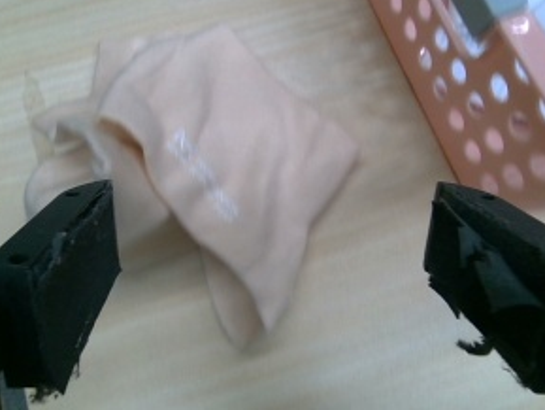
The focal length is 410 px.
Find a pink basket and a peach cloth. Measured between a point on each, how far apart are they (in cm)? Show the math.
Pink basket: pixel (530, 148), depth ~ 13.6 cm
Peach cloth: pixel (219, 155), depth ~ 17.2 cm
Difference across the image ~ 10.5 cm
Depth difference = 17.2 - 13.6 = 3.6 cm
Straight-line distance = sqrt(difference across the image**2 + depth difference**2) = sqrt(10.5**2 + 3.6**2) = 11.1 cm
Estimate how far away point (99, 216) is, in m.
0.09
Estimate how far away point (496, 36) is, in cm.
11.9
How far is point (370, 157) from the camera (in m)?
0.19
